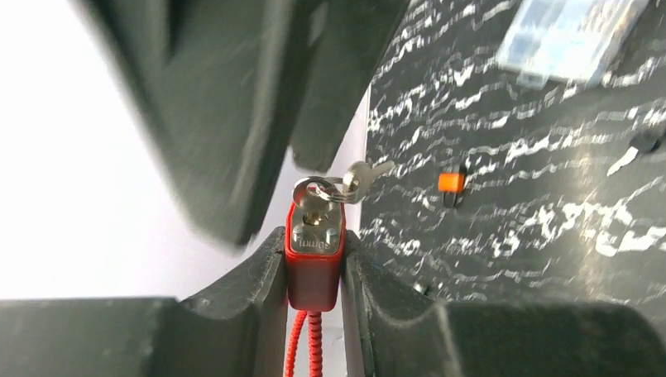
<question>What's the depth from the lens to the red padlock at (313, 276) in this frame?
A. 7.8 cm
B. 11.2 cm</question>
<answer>B</answer>
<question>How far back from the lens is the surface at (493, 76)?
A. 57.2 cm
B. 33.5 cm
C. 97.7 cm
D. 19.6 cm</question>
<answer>A</answer>
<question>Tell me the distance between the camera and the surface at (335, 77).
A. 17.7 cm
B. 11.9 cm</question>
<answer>B</answer>
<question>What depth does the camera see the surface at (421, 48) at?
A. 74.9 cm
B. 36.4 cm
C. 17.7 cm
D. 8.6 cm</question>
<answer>A</answer>
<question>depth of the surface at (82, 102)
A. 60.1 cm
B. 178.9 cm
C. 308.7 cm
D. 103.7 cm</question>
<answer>A</answer>
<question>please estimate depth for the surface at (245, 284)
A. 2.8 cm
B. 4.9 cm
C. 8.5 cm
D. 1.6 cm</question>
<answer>C</answer>
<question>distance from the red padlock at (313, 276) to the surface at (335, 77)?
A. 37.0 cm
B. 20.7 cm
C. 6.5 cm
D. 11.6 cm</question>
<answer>C</answer>
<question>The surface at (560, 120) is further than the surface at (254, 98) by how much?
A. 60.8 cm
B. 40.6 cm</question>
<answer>B</answer>
